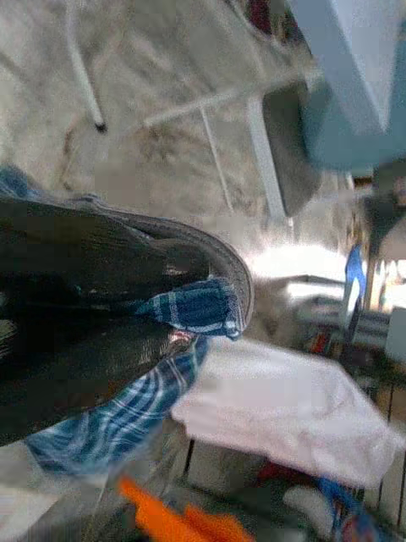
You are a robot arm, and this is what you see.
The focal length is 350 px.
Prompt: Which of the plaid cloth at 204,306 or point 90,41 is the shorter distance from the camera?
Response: The plaid cloth at 204,306

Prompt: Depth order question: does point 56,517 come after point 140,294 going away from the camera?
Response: Yes

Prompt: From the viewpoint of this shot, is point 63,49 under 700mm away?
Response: No

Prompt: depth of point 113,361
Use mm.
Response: Around 61mm

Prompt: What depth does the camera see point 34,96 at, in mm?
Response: Around 901mm

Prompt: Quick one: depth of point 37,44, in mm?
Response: Around 909mm

